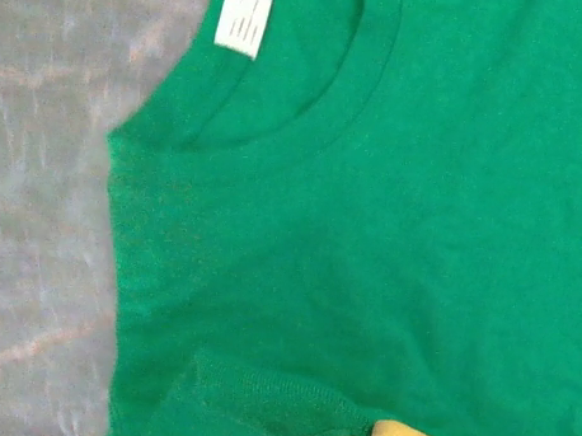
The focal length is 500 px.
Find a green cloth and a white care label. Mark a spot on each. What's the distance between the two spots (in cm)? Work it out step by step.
Green cloth: pixel (468, 215), depth ≈ 26.3 cm
White care label: pixel (247, 3), depth ≈ 23.7 cm
Offset across the image ≈ 14.8 cm
Depth offset = 26.3 - 23.7 = 2.6 cm
Total distance = √(offset across the image² + depth offset²) = √(14.8² + 2.6²) = 15.0 cm
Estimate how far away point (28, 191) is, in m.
0.221
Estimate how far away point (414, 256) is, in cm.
25.7
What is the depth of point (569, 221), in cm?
27.5
